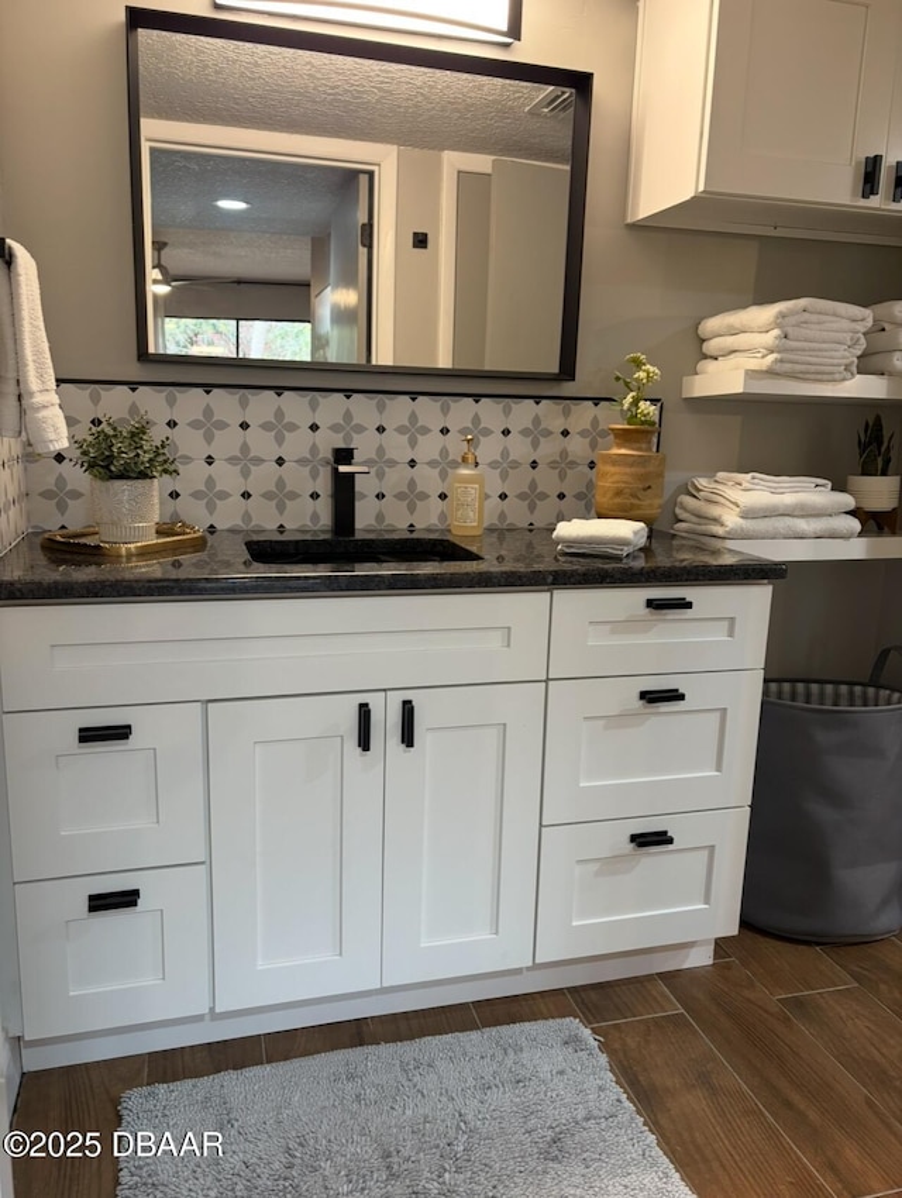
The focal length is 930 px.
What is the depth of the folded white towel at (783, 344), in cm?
209.6
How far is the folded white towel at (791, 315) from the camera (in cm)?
209.6
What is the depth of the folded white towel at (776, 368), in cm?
211.5
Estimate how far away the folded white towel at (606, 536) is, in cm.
187.0
